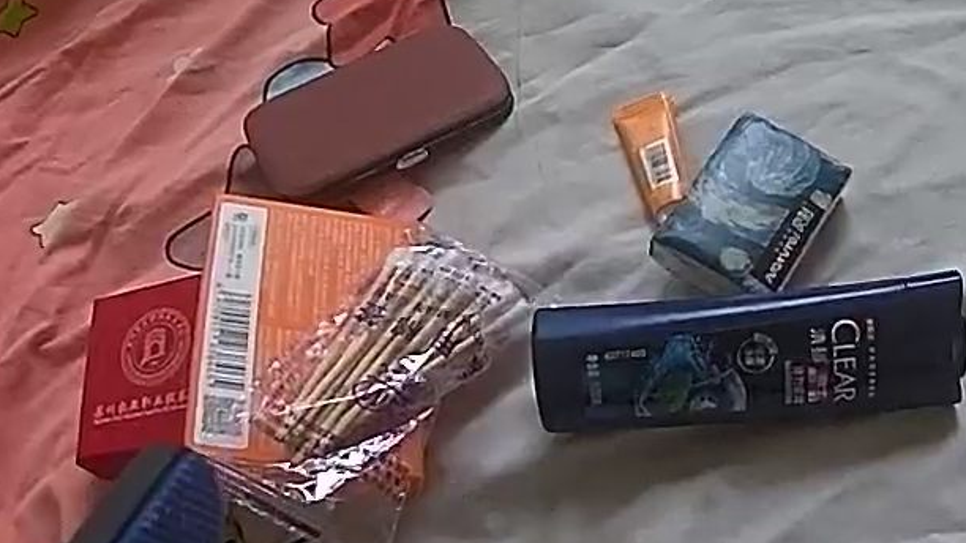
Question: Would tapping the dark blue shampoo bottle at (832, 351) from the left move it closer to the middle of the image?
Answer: no

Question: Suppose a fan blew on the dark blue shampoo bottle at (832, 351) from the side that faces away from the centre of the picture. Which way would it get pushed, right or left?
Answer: left

